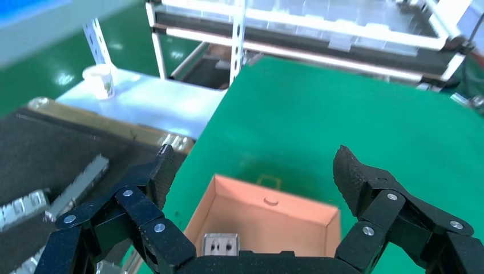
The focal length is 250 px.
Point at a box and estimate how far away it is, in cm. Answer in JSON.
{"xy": [279, 222], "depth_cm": 37.0}
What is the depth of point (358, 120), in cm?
54.1
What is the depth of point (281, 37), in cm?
88.0
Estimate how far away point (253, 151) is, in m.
0.464
